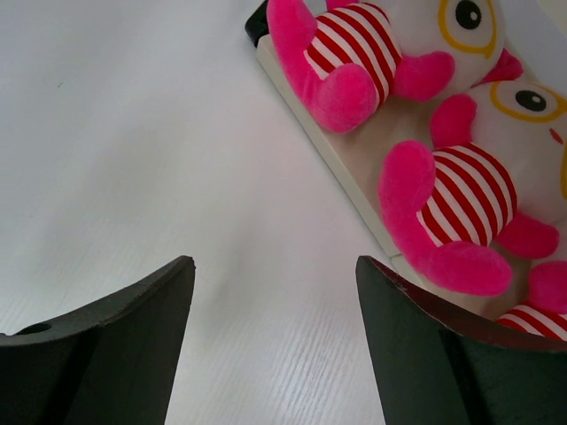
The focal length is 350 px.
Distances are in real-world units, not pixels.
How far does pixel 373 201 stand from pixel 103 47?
0.278 metres

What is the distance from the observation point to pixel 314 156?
32.1cm

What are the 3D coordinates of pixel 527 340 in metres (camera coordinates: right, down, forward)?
(0.046, 0.024, 0.065)

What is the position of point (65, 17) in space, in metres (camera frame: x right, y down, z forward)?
(-0.199, -0.181, 0.312)

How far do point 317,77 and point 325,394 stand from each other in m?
0.246

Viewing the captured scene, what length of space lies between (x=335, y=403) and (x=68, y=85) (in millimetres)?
350

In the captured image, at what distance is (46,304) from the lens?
0.259m

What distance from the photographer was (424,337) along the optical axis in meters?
0.080

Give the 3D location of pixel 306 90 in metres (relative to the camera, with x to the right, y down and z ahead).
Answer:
(0.018, -0.096, 0.268)

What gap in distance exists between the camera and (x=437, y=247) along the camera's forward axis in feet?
0.774

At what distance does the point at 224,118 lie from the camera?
1.035 feet

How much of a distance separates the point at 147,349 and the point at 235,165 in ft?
0.741

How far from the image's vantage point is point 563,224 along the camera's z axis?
0.256 meters

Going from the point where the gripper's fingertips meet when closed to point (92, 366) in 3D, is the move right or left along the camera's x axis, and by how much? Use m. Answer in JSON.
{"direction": "left", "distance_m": 0.034}

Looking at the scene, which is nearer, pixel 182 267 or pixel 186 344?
pixel 182 267

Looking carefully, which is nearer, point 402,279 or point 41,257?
point 402,279

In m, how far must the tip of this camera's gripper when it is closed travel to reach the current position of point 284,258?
0.148

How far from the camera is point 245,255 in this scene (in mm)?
291

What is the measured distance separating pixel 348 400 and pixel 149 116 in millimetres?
294

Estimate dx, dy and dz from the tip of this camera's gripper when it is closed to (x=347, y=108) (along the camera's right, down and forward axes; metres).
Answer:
(0.048, -0.093, 0.088)

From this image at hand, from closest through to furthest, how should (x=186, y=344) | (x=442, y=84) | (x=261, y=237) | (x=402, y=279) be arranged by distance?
(x=402, y=279) → (x=442, y=84) → (x=186, y=344) → (x=261, y=237)

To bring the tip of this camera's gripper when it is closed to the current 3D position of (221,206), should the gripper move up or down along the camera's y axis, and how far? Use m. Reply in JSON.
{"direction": "up", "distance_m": 0.028}

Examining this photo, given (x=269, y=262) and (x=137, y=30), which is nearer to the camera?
(x=269, y=262)

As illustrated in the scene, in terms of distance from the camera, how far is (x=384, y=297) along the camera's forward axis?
0.111 m

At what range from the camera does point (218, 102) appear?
31.8 cm

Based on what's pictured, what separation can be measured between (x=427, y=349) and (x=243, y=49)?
327 mm

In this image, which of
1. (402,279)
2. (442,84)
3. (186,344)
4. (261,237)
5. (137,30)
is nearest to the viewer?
(402,279)
